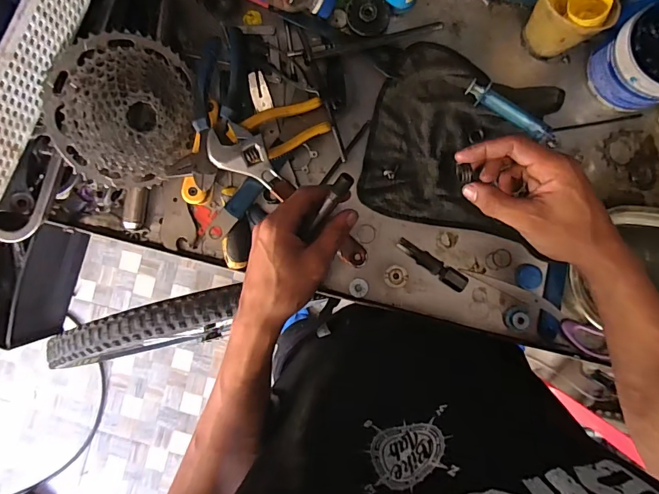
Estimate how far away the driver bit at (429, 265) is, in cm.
51.8
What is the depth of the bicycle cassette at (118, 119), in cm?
47.8
